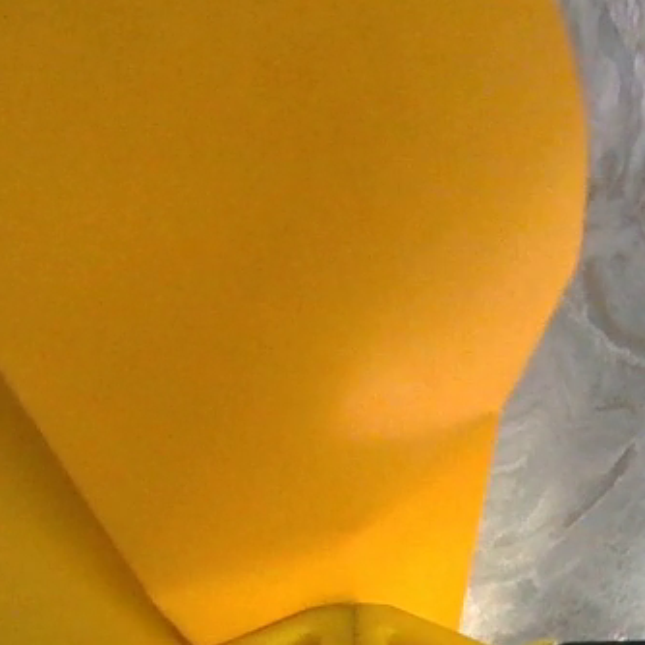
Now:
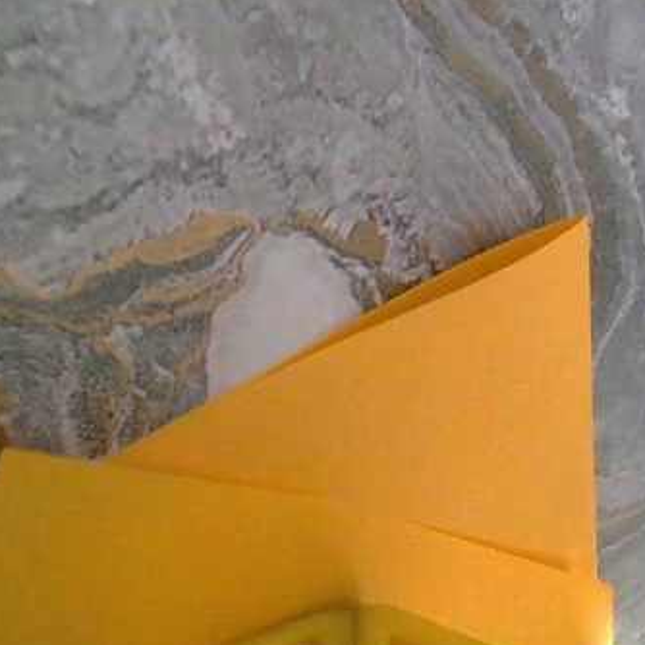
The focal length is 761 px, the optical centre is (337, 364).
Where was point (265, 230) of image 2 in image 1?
out of view
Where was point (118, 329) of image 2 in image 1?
out of view
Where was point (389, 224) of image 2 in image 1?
out of view
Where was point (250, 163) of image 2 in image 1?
out of view
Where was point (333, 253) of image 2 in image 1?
out of view
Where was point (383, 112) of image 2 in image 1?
out of view
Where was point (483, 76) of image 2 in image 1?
out of view
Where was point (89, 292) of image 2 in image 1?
out of view
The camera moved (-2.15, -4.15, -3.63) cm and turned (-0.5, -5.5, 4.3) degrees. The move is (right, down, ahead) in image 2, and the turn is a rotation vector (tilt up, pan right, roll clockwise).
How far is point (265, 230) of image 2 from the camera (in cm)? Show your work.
In image 1: out of view, so can't triangulate
Depth by eye ≈ 7.1 cm
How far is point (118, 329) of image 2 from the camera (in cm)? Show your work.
In image 1: out of view, so can't triangulate
Depth by eye ≈ 6.4 cm
